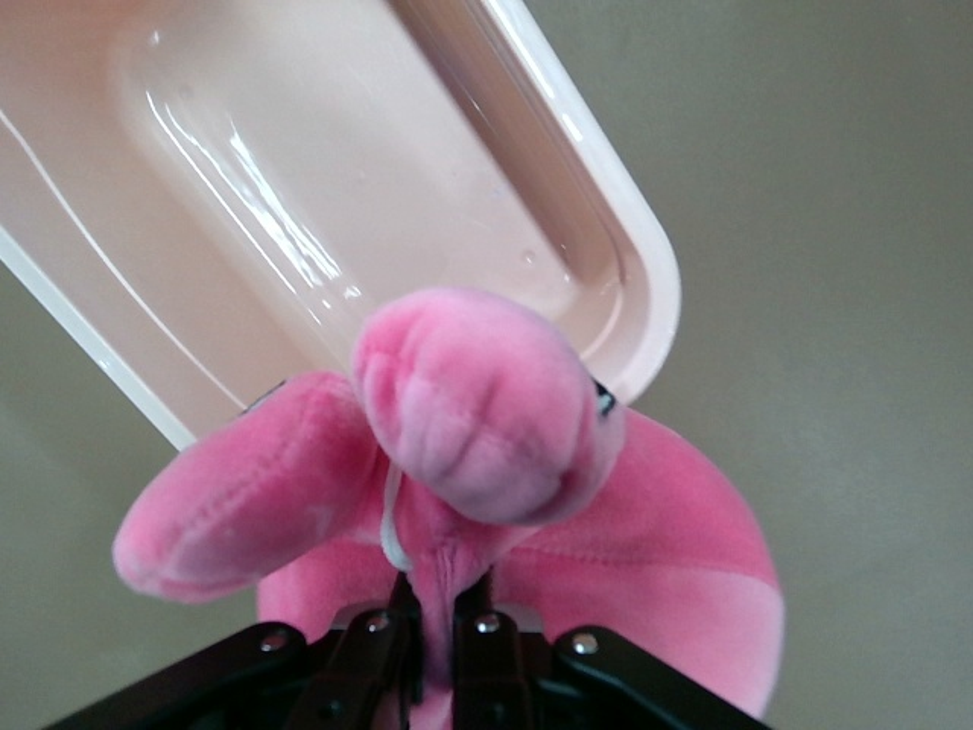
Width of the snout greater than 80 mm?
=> nope
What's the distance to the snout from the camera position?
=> ~119 mm
